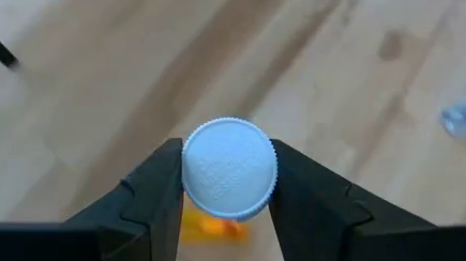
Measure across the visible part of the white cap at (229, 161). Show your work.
Physical size: about 2.6 cm
Edge pixels: (229, 118), (229, 218)
Size in the image = 218 - 118 = 100 px
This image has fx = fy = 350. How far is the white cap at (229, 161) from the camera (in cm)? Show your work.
Distance from the camera = focal length * physical size / size in the image = 350 * 2.6 / 100 = 9.1 cm
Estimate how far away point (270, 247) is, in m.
0.267
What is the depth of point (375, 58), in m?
0.327
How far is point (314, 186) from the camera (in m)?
0.074
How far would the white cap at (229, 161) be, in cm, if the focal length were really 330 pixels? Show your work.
Distance from the camera = focal length * physical size / size in the image = 330 * 2.6 / 100 = 8.6 cm
